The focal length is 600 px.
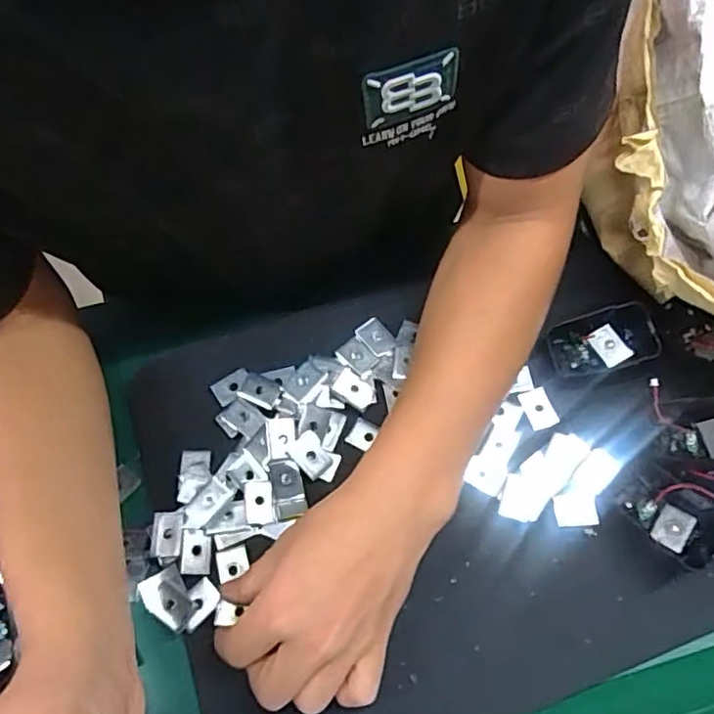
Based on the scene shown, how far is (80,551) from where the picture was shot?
0.304 m

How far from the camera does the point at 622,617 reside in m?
0.372

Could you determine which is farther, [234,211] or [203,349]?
[203,349]

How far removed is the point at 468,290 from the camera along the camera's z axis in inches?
14.34

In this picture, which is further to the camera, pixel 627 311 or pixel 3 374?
pixel 627 311

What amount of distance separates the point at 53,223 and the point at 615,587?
0.390 metres

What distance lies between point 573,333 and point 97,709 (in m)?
0.368

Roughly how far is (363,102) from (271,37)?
2.08 inches

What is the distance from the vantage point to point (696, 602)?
1.238 feet

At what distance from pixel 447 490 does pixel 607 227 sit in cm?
26.8

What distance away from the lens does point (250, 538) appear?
0.390 meters

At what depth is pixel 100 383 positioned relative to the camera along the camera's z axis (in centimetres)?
38.4

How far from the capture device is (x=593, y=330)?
17.15 inches

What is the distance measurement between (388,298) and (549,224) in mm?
137

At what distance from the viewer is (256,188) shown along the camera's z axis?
30.7cm

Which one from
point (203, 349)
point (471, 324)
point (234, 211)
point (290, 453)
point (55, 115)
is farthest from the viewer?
point (203, 349)

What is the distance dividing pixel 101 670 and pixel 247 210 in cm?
22.9

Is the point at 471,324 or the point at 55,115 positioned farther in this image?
the point at 471,324

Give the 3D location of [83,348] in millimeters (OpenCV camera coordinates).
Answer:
(-175, -5, 384)

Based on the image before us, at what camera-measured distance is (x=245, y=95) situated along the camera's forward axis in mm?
255

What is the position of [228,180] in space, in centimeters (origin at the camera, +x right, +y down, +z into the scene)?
(-6.3, -8.6, 29.3)

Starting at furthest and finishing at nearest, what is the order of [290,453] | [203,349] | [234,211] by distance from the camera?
1. [203,349]
2. [290,453]
3. [234,211]

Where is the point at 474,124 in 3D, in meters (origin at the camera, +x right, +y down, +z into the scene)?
(0.061, -0.120, 0.311)
